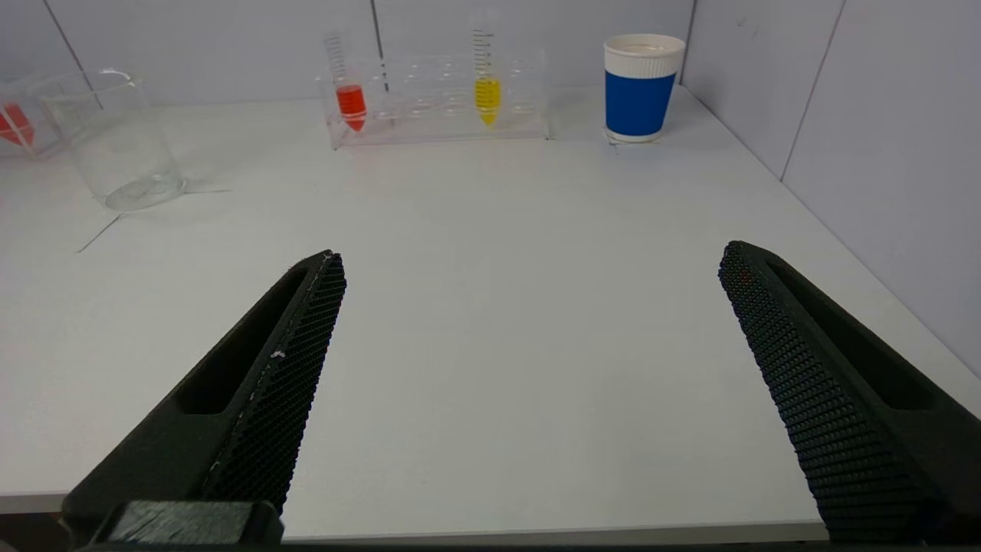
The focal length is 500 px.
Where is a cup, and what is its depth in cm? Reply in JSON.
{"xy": [645, 56], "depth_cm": 45.7}
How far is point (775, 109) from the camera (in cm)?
45.2
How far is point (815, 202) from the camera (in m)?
0.401
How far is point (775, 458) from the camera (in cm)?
23.2
